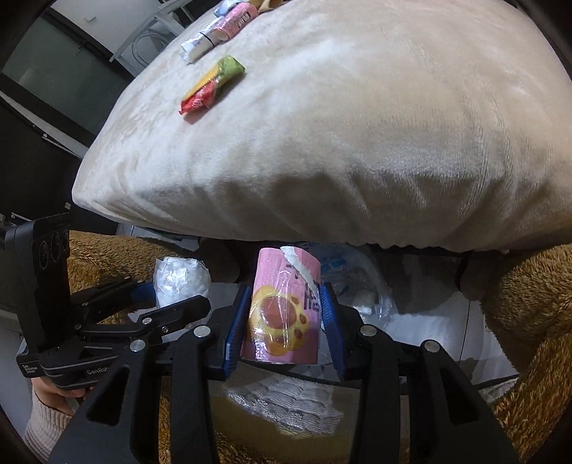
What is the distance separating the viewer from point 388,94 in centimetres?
9.6

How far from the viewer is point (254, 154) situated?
137mm

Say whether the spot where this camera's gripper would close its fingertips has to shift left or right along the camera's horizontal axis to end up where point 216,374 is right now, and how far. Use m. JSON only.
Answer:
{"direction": "left", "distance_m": 0.024}

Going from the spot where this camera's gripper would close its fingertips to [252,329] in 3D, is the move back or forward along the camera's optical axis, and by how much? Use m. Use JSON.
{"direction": "back", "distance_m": 0.033}

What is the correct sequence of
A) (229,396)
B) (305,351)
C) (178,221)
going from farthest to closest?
1. (229,396)
2. (178,221)
3. (305,351)

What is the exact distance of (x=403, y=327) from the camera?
428 millimetres

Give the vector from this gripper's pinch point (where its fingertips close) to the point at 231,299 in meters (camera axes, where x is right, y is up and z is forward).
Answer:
(-0.166, -0.161, 0.537)

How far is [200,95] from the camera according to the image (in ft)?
0.488

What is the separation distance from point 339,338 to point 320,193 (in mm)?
94

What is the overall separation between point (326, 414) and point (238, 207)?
0.327 m

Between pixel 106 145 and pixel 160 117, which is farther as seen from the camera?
pixel 106 145

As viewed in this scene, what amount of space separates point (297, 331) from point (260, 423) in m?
0.246

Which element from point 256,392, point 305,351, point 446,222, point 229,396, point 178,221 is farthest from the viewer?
point 256,392

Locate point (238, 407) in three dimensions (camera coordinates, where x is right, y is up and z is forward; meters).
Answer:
(-0.067, -0.256, 0.250)

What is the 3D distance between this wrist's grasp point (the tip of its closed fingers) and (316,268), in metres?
0.026

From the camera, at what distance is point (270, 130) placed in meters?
0.129

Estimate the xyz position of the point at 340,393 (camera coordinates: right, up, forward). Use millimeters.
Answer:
(107, -291, 323)

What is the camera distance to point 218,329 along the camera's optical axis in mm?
79

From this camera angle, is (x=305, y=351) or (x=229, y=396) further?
(x=229, y=396)

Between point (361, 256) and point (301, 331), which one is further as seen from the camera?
point (361, 256)

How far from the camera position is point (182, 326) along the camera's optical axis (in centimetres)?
12.2

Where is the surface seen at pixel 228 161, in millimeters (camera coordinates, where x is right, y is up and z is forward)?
(-38, 53, 147)

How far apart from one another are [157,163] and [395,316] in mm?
534

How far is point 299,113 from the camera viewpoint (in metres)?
0.119

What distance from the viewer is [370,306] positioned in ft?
1.487

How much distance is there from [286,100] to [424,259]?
1.581 ft

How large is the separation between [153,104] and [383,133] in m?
0.312
